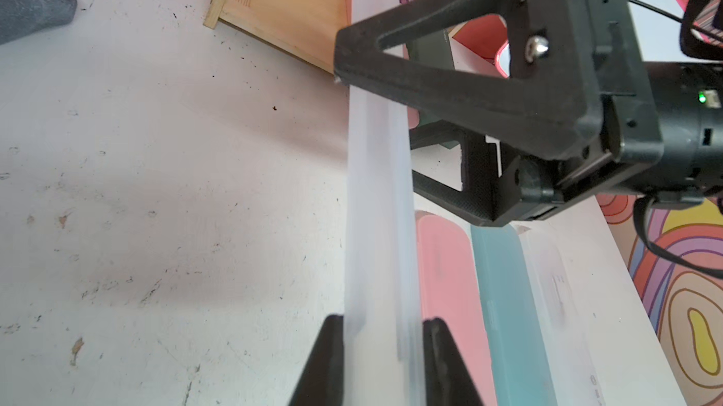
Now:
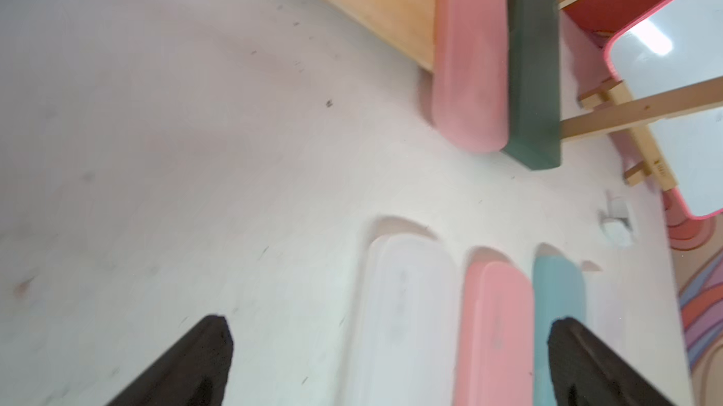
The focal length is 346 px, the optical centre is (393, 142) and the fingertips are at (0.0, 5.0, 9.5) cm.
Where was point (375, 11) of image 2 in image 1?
[301, 44]
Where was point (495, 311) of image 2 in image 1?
[434, 251]
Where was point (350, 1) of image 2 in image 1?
[280, 37]
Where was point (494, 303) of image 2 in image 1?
[433, 245]
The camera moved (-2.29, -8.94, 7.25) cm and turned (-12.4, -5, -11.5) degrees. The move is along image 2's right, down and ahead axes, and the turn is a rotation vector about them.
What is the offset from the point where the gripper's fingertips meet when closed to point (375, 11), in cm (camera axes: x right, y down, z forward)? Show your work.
Match in image 1: (301, 44)
Lens distortion: small
Corrected for the turn = (301, 44) rotated by (12.4, 5, 11.5) degrees = (356, -56)
Shift in y = -56 - 11 = -67 px
Pixels from centre = -56 - 142 = -198 px
Depth = (focal length * move down - pixels from centre * move ahead) / shift = (346 * (-8.94) - (-198) * 7.25) / (-67) = (-3093.24 - (-1435.5)) / (-67) = -1657.74 / (-67) = 24.7 cm
Right of the camera ~ -1.3 cm
Down from the camera ~ -8.8 cm
From the fingertips = (right, down, depth) - fingertips = (-1.3, -8.8, 24.7) - (0.0, 5.0, 9.5) = (-1.3, -13.8, 15.2) cm
If I closed now, would that point be between the fingertips? no
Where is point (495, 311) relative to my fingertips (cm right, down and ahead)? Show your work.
Match in image 1: (434, 251)
Lens distortion: small
Corrected for the turn = (434, 251) rotated by (12.4, 5, 11.5) degrees = (448, 183)
Shift in y = 183 - 311 = -128 px
Pixels from centre = 183 - 142 = 41 px
Depth = (focal length * move down - pixels from centre * move ahead) / shift = (346 * (-8.94) - 41 * 7.25) / (-128) = (-3093.24 - 297.25) / (-128) = -3390.49 / (-128) = 26.5 cm
Right of the camera ~ 7.8 cm
Down from the camera ~ 12.1 cm
From the fingertips = (right, down, depth) - fingertips = (7.8, 12.1, 26.5) - (0.0, 5.0, 9.5) = (7.8, 7.1, 17.0) cm
If I closed now, would that point be between the fingertips? no
